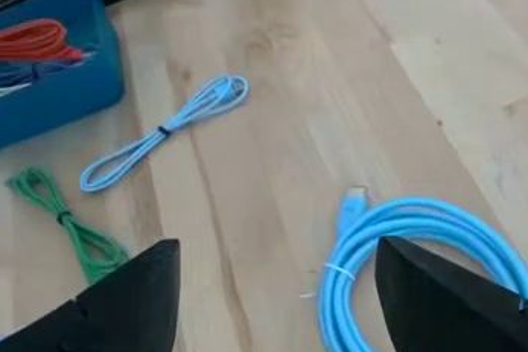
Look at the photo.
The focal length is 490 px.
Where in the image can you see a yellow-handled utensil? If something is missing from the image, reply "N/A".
N/A

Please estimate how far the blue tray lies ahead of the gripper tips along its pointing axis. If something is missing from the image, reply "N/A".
approximately 0.357 m

